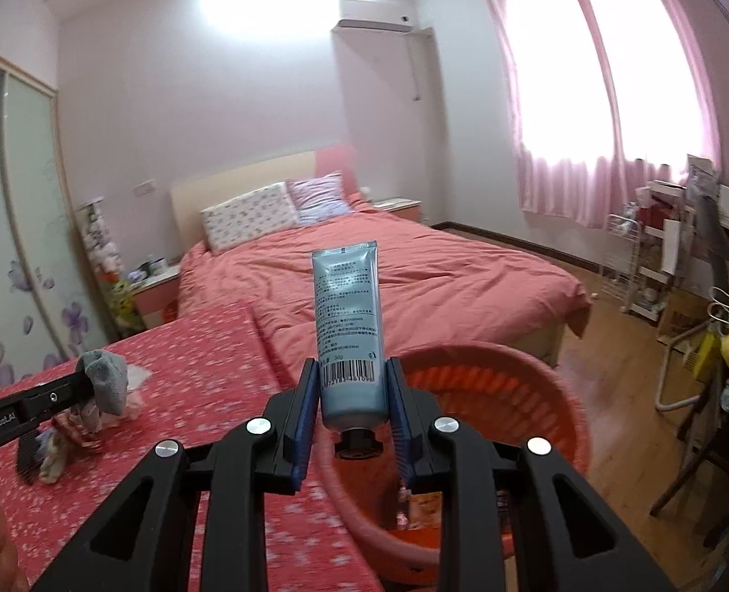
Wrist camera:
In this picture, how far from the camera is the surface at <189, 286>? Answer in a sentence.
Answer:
From the viewpoint of this photo, the surface at <189, 286> is 144 cm away.
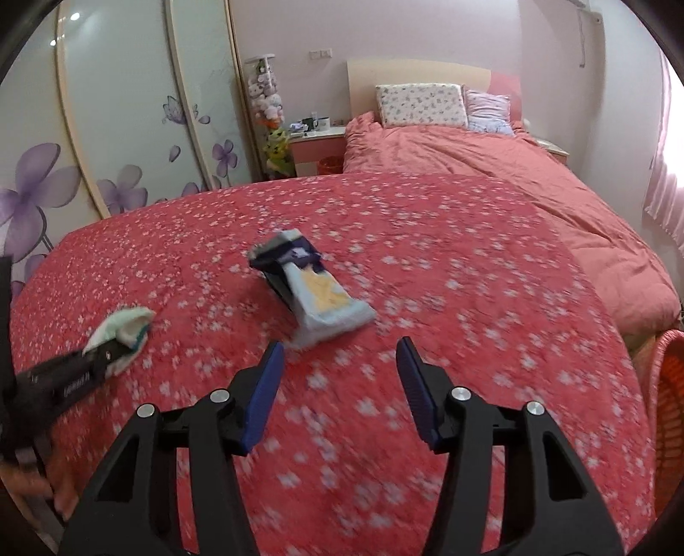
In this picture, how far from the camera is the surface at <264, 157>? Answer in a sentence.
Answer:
From the viewpoint of this photo, the surface at <264, 157> is 203 cm away.
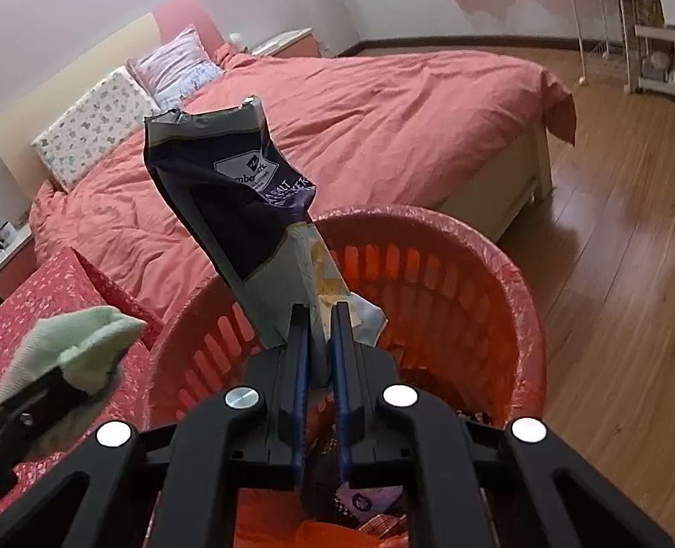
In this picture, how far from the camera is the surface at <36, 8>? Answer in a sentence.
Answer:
From the viewpoint of this photo, the surface at <36, 8> is 143 cm away.
